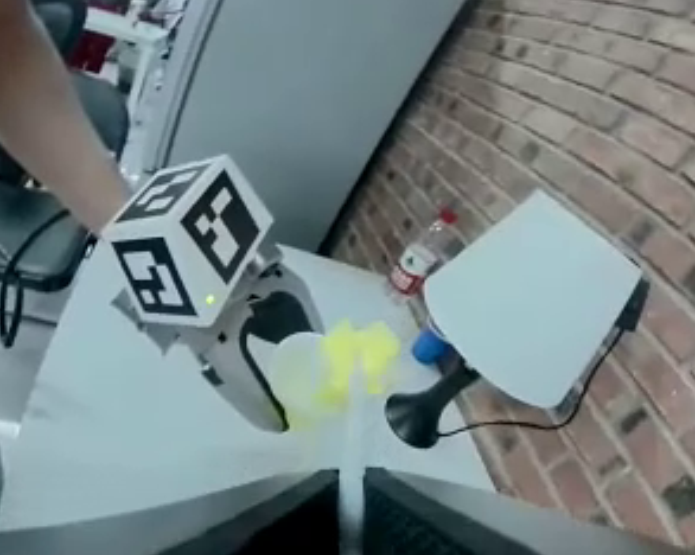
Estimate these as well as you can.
Query: Which one is more in the foreground, point x=606, y=281 or point x=480, y=124?
Result: Point x=606, y=281.
Query: Tell me the distance between point x=480, y=124 and point x=373, y=190.
Result: About 387mm.
Query: Guess how far point x=373, y=190 is from the lens.
Result: About 1028mm.
Query: Not the pixel distance, the real one: how far is point x=359, y=345 from point x=620, y=480?
Result: About 416mm.
Query: How much distance separates the camera from point x=359, y=345?
Result: About 205mm.
Query: Roughly how far is point x=606, y=281 from point x=67, y=27 in the actual scene?
Result: About 1360mm.
Query: In terms of depth, which comes first from the camera: point x=67, y=27 or point x=620, y=480?
Result: Point x=620, y=480.
